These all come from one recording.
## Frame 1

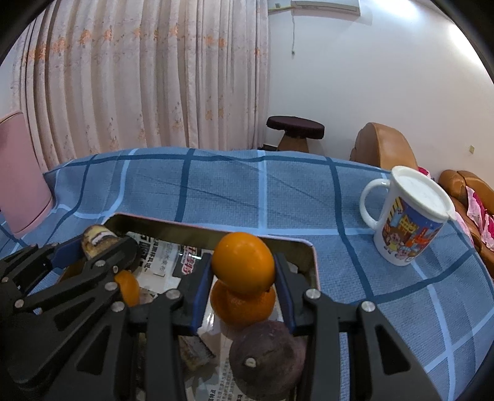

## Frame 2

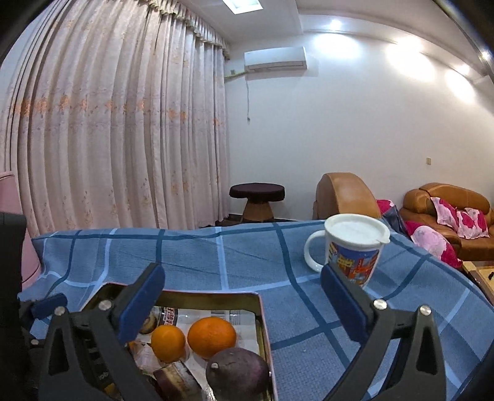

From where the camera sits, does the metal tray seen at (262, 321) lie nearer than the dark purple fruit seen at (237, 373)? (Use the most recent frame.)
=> no
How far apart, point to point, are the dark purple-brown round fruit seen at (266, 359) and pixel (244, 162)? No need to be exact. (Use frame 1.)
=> 23 centimetres
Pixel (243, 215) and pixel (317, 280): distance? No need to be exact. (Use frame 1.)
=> 13 centimetres
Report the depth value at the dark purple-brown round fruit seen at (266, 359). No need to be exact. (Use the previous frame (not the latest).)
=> 7 centimetres
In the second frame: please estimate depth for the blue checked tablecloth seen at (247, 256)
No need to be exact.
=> 30 centimetres
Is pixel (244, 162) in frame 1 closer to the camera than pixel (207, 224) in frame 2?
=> yes
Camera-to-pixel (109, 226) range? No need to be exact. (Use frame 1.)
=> 16 centimetres
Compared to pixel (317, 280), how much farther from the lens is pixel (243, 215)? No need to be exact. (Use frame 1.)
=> 12 centimetres
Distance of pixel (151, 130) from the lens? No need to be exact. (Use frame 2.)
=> 127 centimetres
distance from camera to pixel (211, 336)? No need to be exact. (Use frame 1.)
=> 12 centimetres
